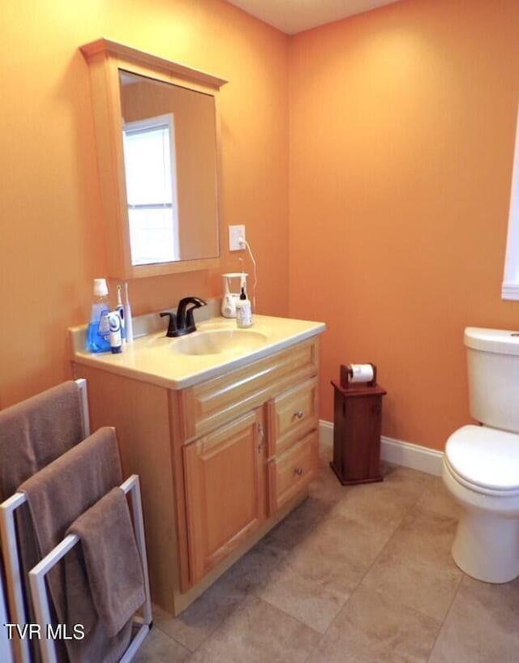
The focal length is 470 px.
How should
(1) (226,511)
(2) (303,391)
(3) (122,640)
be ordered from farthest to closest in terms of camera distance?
(2) (303,391), (1) (226,511), (3) (122,640)

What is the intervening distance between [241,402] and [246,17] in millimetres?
1785

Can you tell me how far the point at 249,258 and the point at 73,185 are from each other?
1.01 metres

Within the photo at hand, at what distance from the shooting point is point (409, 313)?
237 cm

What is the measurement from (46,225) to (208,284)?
0.81 m

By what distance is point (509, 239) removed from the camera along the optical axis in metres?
2.06

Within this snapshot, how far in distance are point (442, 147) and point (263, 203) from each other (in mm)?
886

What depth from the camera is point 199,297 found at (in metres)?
2.15

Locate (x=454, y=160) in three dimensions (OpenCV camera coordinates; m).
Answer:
(0.87, -0.77, 2.12)

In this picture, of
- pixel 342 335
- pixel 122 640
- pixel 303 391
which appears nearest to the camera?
pixel 122 640

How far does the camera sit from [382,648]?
148cm

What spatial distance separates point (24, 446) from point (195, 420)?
1.57 feet

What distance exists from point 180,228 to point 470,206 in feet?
4.24

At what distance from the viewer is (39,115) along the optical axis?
4.87ft

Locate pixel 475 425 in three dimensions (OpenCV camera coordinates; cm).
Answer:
(95, 42, 209)

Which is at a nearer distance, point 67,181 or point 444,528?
point 67,181

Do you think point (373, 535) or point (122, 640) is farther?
point (373, 535)

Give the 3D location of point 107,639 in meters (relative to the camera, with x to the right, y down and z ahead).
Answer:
(-0.43, 0.87, 1.33)

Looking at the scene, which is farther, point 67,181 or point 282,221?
point 282,221

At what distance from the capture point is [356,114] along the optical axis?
2.34 m

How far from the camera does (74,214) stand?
1620 millimetres

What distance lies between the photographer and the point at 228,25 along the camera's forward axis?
82.4 inches

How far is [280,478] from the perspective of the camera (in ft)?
6.31
